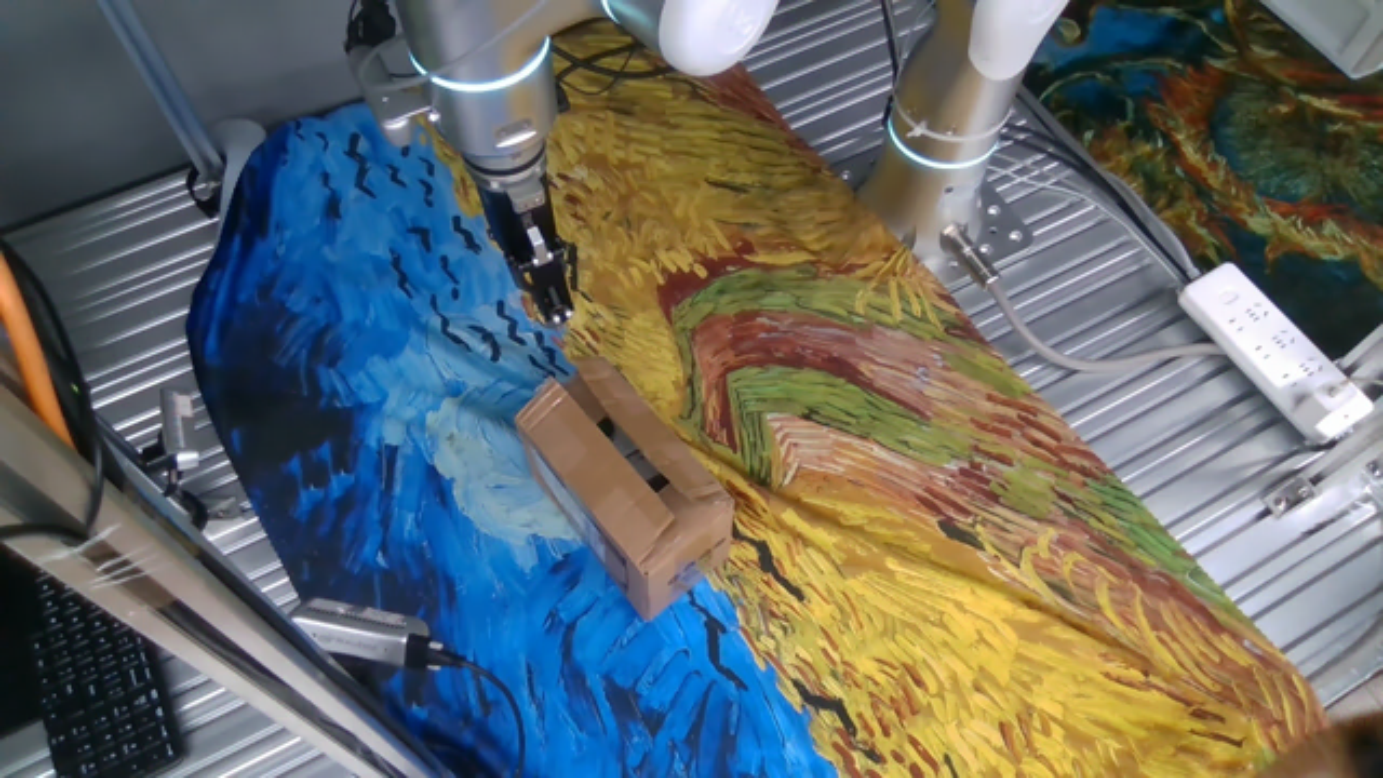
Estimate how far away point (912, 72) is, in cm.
103.6
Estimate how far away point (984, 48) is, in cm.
94.3
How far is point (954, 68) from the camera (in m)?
0.985
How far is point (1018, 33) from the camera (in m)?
0.931
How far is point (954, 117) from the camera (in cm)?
103.3
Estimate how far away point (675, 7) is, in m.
0.628
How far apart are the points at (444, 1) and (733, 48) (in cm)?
19.0
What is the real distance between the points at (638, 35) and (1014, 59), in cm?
46.7
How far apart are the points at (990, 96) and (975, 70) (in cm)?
4.5
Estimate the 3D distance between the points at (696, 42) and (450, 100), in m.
0.194
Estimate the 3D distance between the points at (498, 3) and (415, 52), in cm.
8.3
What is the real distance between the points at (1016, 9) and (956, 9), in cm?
5.8
